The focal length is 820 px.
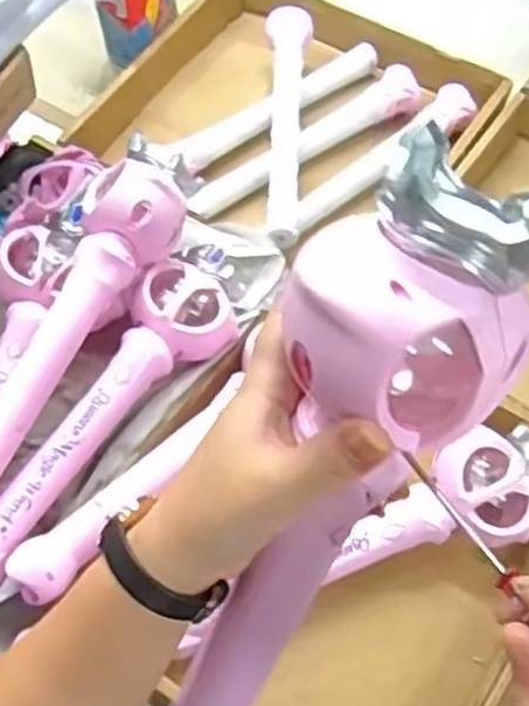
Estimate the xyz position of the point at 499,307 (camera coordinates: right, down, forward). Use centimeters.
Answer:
(8.1, -1.5, 28.4)

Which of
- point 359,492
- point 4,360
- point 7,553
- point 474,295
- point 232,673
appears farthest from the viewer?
point 4,360

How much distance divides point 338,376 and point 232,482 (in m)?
0.061

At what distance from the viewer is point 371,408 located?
279 mm

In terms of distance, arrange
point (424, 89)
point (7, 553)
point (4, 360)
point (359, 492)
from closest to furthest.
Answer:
point (359, 492), point (7, 553), point (4, 360), point (424, 89)

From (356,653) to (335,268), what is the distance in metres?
0.494

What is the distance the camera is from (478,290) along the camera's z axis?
27.9cm

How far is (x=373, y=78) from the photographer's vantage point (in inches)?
37.70

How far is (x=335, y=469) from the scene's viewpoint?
288 millimetres

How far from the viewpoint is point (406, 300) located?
26.8cm

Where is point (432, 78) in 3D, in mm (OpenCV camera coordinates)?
(187, -304, 930)

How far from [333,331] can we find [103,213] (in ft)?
1.530

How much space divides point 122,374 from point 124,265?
9.3cm

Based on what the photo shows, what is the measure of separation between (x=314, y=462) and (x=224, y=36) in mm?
859

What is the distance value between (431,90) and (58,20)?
427 millimetres

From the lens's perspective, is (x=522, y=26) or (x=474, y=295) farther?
(x=522, y=26)

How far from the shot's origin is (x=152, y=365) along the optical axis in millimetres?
710

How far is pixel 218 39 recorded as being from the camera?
1.026 m

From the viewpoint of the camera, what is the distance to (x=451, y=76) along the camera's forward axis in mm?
928

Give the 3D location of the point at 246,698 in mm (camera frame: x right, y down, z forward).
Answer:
(-9, 175, 403)

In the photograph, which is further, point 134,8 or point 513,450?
point 134,8

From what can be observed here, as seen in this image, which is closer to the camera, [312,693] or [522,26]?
[312,693]

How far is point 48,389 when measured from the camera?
26.12 inches
